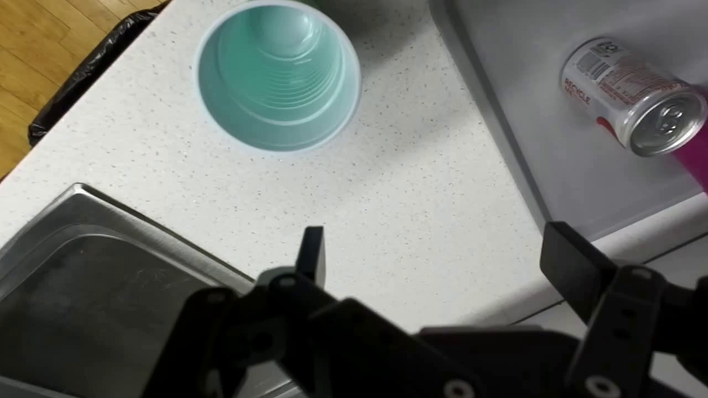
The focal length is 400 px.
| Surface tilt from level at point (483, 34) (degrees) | 1 |
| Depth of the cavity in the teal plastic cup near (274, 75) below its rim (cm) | 11.7 |
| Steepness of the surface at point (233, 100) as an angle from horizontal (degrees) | 82 |
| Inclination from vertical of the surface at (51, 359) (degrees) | 12 |
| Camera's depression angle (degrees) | 49 |
